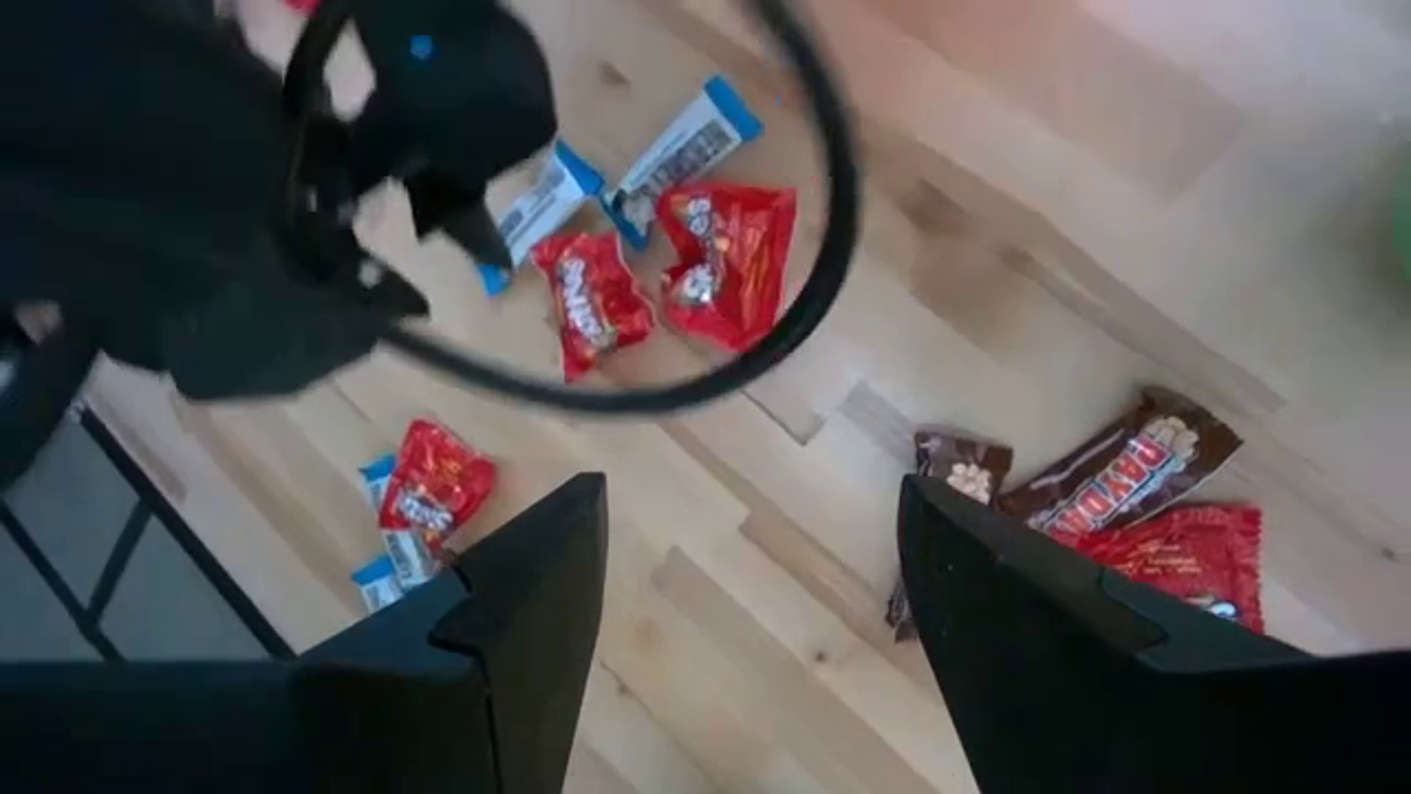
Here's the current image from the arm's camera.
the red packet @ [728, 221] width, estimated (inches) = 2
the red packet @ [728, 221] major axis length (inches) = 3
the red packet @ [728, 221] to the dark brown candy bar @ [1162, 448] straight line (inches) = 8
